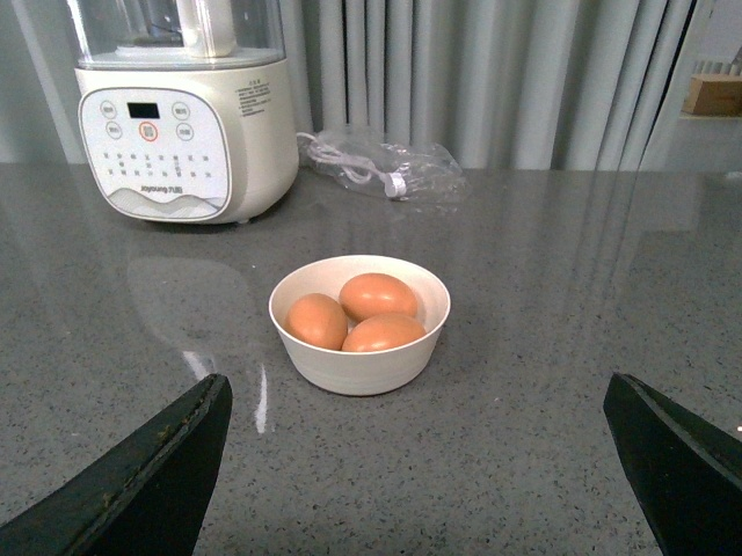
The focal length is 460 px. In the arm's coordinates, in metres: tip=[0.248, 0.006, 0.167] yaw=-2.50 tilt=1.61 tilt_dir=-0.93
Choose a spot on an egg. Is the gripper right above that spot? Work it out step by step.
Egg: pixel (315, 321)
Going straight down, the gripper lands: below the image
Error right in the image ≈ -0.046 m
Error up in the image ≈ 0.172 m
Image right, in the arm's axes = (cos(yaw), sin(yaw)) = (cos(-2.50), sin(-2.50)) = (-0.801, -0.598)
Image up, in the arm's axes = (-sin(yaw), cos(yaw)) = (0.598, -0.801)
Move = error right × image right + error up × image up = -0.046 × (-0.801, -0.598) + 0.172 × (0.598, -0.801) = (0.140, -0.110) m
New position = tip + move = (0.248, 0.006) + (0.140, -0.110) = (0.388, -0.104) m
Distance to move = √(0.140² + (-0.110)²) = 0.178 m
Lined up (within 0.02 m)? 0.178 ≥ 0.02, so no
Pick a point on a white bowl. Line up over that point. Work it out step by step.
White bowl: pixel (372, 373)
Going straight down, the gripper lands: below the image
Error right in the image ≈ -0.011 m
Error up in the image ≈ 0.138 m
Image right, in the arm's axes = (cos(yaw), sin(yaw)) = (cos(-2.50), sin(-2.50)) = (-0.801, -0.598)
Image up, in the arm's axes = (-sin(yaw), cos(yaw)) = (0.598, -0.801)
Move = error right × image right + error up × image up = -0.011 × (-0.801, -0.598) + 0.138 × (0.598, -0.801) = (0.091, -0.104) m
New position = tip + move = (0.248, 0.006) + (0.091, -0.104) = (0.339, -0.098) m
Distance to move = √(0.091² + (-0.104)²) = 0.138 m
Lined up to begin with (within 0.02 m)? 0.138 ≥ 0.02, so no
